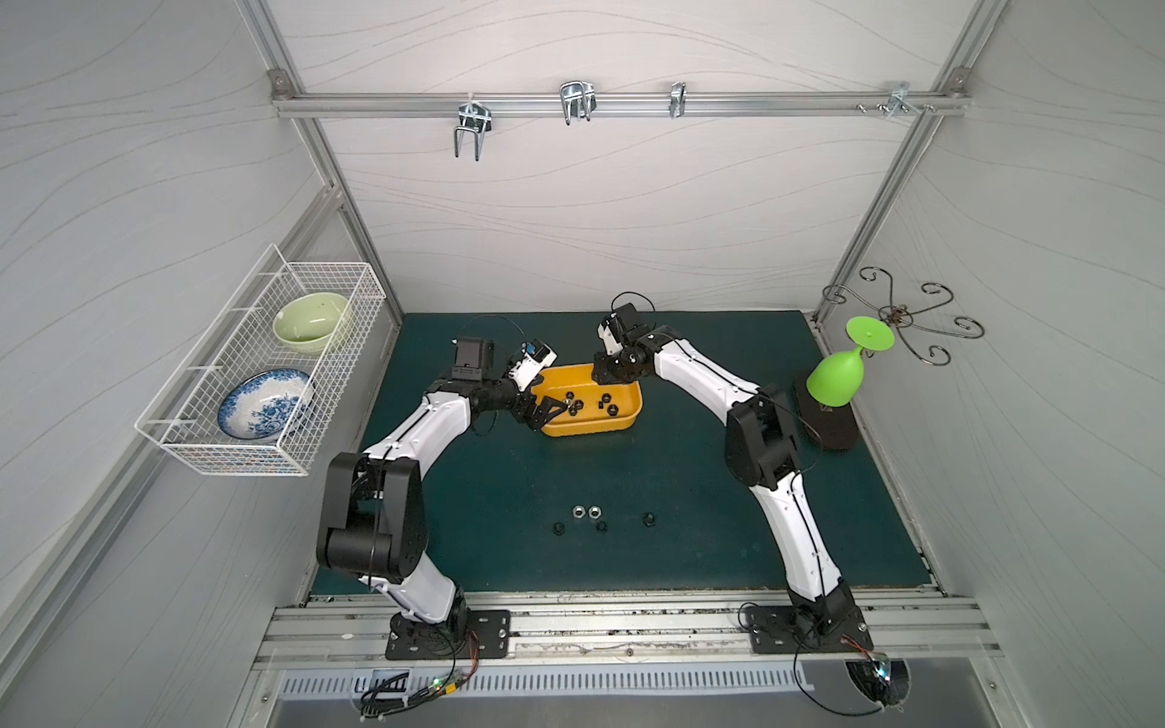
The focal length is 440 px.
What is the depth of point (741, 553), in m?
0.84
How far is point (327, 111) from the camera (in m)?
0.80
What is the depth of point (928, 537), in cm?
89.9
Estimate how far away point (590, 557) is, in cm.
84.6
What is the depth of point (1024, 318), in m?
0.68
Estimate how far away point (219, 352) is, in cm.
63.1
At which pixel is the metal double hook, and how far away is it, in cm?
(474, 116), 79.8 cm
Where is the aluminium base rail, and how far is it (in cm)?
(549, 627), 76.4 cm
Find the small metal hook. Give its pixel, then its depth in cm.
(676, 107), 79.1 cm
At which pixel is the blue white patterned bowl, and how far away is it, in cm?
(265, 406), 65.5 cm
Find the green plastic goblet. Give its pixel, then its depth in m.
(836, 380), 0.803 m
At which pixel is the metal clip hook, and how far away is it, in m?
(579, 104), 0.779 m
